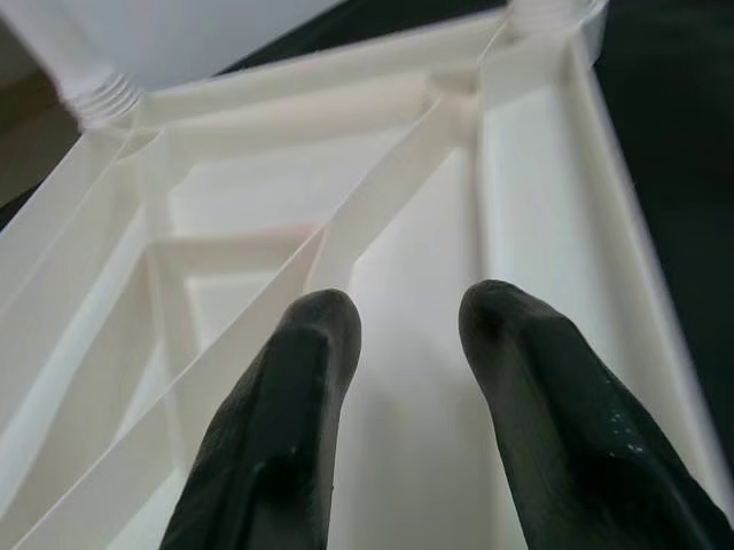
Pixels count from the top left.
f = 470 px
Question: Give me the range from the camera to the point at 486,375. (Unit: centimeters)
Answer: 8.8cm or so.

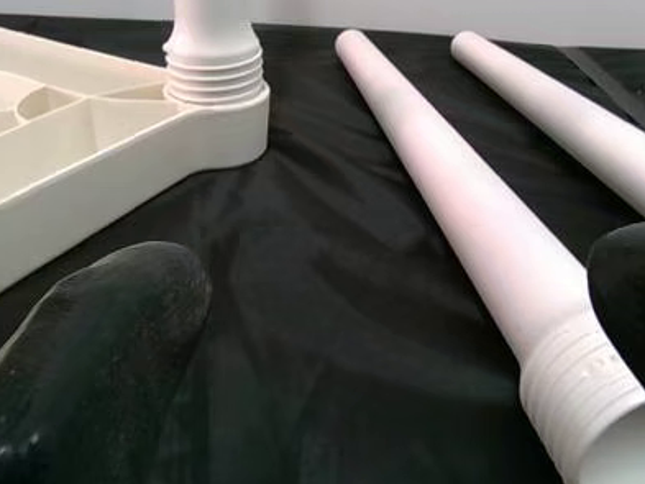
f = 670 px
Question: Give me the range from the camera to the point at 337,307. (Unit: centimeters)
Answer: 25.9cm or so.

